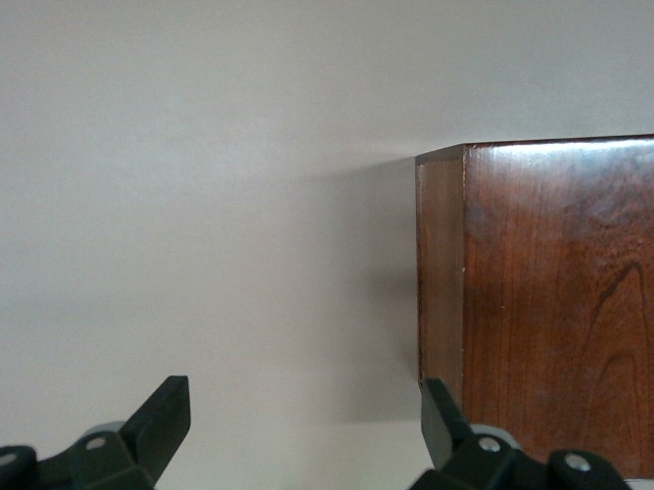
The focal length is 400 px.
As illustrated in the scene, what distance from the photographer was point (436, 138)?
55.3 cm

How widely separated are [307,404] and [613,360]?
1.372 ft

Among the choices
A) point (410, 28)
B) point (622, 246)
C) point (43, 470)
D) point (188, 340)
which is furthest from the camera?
point (188, 340)

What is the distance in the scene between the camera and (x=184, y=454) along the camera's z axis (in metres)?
0.641

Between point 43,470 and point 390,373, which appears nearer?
point 43,470

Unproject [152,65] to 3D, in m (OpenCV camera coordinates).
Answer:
(-0.245, -0.253, 0.542)

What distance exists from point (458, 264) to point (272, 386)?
1.237 feet

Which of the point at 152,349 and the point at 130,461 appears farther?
the point at 152,349

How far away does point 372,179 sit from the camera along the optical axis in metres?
0.564

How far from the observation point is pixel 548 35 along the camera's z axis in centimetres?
52.9

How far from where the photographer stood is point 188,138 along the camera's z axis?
557mm

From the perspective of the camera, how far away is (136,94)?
1.799 ft

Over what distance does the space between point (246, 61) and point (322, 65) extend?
0.340 feet

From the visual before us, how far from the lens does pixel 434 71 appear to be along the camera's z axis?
53.9 centimetres

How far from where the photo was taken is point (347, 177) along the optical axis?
0.564 m

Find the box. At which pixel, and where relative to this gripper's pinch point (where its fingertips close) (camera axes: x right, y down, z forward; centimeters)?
(552, 297), offset (21.9, -1.7, 20.5)

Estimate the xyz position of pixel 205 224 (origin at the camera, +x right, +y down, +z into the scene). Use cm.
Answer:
(-18.1, -3.7, 57.7)

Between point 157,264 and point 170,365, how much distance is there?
16.1 centimetres
